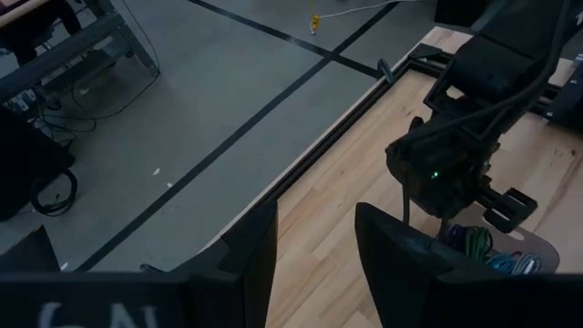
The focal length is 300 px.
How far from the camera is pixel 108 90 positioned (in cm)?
257.4

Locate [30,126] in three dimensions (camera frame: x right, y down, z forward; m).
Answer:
(-1.738, -0.268, 1.926)

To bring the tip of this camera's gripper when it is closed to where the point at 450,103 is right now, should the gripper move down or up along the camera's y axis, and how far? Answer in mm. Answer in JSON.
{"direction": "up", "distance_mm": 84}

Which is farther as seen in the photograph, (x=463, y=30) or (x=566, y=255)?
(x=463, y=30)

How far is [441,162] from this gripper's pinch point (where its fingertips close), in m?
0.23

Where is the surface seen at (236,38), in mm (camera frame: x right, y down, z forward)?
(-503, -1126, 2584)

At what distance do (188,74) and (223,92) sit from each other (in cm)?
47.2

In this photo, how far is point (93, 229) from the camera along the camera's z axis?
1.76 meters

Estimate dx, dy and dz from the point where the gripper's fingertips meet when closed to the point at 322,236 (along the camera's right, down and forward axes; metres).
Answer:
(0.043, 0.112, 0.446)

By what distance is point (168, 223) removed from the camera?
1.66m

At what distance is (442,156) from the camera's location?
29.7cm

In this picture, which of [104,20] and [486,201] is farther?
[104,20]

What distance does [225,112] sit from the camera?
2.08 m

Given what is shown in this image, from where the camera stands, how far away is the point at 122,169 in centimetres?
198.9

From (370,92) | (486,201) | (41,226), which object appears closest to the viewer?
(486,201)

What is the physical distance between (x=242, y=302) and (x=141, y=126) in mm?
2452

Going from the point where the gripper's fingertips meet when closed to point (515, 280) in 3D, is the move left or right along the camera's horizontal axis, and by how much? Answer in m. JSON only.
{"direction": "right", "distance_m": 0.022}

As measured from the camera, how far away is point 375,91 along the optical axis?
0.72 metres

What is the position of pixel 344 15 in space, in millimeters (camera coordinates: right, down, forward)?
(427, -1265, 2446)

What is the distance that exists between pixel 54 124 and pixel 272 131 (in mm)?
1962

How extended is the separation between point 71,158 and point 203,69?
1.20 metres

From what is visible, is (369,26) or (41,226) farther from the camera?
(369,26)

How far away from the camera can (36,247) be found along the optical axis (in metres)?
1.78

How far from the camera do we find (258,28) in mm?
2600

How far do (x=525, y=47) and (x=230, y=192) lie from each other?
1563 mm

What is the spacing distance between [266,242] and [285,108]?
1.93 m

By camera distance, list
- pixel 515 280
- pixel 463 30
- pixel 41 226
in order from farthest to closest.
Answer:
pixel 463 30 → pixel 41 226 → pixel 515 280
